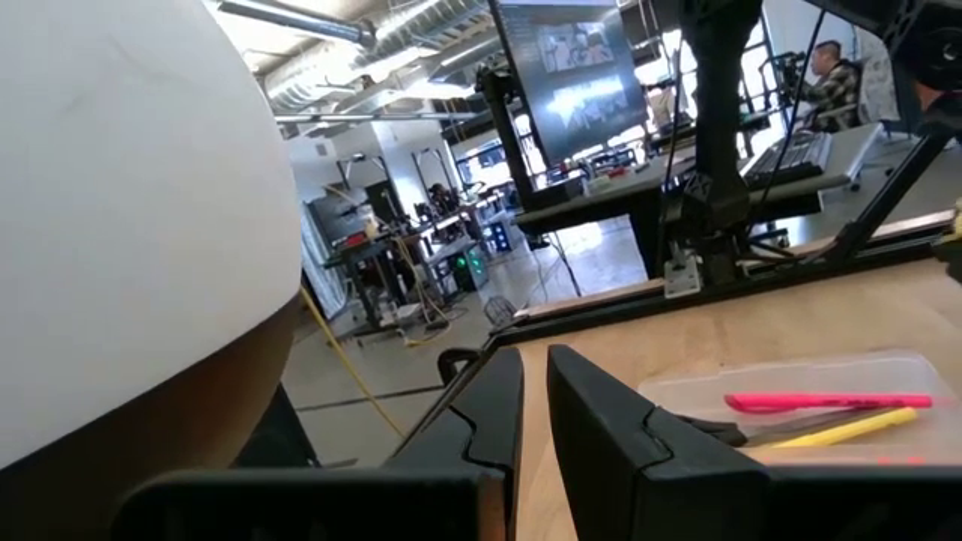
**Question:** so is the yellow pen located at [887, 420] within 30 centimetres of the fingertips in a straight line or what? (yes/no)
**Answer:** No.

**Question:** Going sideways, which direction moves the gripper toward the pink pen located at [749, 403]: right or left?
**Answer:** right

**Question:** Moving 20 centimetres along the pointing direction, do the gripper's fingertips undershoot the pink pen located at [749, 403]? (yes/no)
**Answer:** Yes.

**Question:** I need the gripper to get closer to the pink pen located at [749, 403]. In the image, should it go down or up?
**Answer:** down

